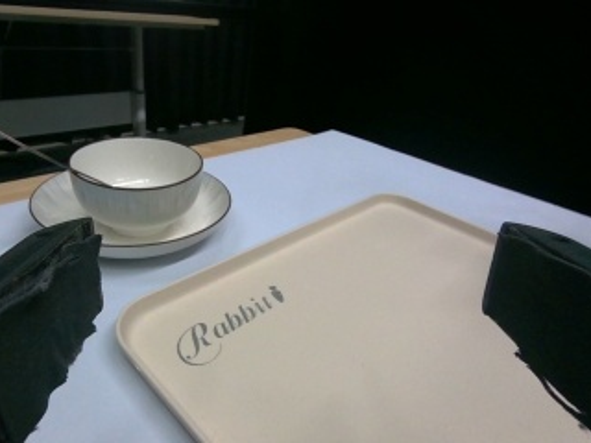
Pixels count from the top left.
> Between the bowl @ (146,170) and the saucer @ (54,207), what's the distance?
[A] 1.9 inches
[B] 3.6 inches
B
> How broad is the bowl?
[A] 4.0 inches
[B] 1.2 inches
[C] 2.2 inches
A
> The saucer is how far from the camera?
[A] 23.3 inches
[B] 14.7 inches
B
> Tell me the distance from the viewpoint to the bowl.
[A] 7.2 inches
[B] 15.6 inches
B
